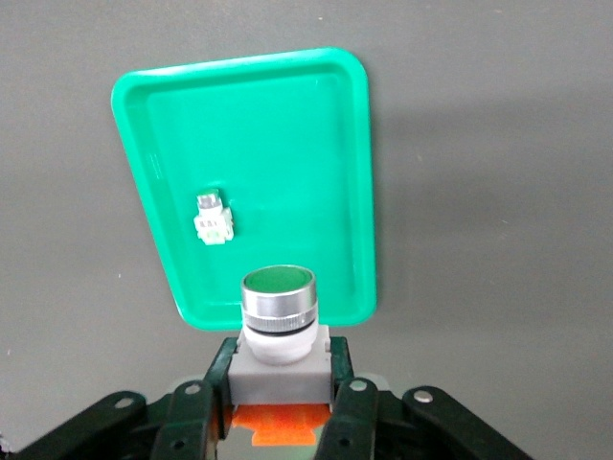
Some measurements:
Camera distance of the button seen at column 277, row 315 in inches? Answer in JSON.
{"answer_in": 4.7}
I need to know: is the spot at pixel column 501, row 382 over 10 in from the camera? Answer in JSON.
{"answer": true}
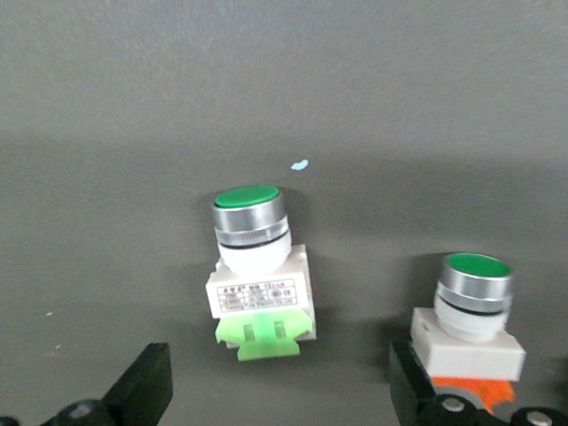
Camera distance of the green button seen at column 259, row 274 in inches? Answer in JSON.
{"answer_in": 6.1}
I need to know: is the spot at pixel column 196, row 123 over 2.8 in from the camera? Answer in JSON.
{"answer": true}
